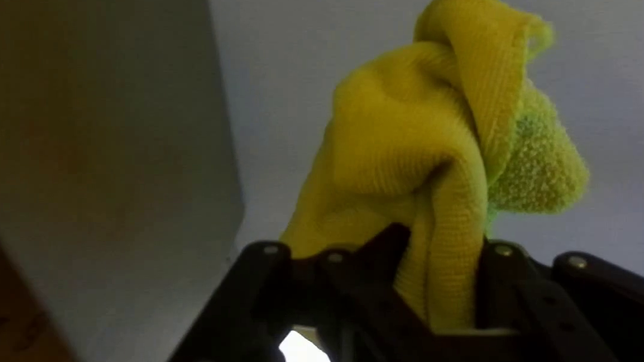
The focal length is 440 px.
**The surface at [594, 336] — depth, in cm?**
8.3 centimeters

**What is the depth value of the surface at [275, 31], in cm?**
38.3 centimeters

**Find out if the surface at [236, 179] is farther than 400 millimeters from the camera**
yes

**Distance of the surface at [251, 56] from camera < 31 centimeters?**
no

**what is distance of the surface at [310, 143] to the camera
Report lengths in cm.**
44.4 centimeters

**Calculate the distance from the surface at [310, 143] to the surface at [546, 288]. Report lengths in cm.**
35.6 centimeters

